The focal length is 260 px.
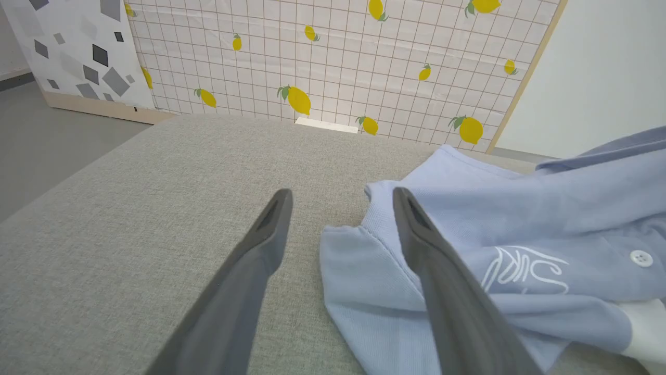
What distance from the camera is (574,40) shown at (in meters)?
0.800

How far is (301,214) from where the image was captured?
224 mm

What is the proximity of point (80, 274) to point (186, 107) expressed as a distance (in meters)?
0.921

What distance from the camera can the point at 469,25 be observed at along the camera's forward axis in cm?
67.9

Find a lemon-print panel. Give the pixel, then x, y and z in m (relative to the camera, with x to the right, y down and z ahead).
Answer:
(338, 63), at (0.020, -0.351, 0.782)

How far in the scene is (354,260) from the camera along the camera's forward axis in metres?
0.158

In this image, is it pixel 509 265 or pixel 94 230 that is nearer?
pixel 509 265

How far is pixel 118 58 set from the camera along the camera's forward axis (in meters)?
0.862

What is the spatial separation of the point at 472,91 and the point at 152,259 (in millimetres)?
882

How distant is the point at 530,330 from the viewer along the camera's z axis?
0.153 metres

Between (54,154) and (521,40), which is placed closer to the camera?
(521,40)

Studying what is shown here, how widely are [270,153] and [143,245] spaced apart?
0.513 feet

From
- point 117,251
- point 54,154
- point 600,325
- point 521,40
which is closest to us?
point 600,325

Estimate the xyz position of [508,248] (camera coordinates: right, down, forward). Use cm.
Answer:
(12.3, 5.0, 17.4)

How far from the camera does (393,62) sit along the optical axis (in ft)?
2.494

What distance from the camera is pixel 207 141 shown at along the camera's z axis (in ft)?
1.041

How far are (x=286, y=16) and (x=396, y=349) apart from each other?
2.711 feet

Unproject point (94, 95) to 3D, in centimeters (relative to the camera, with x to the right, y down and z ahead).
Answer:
(-94.8, -32.5, 97.1)
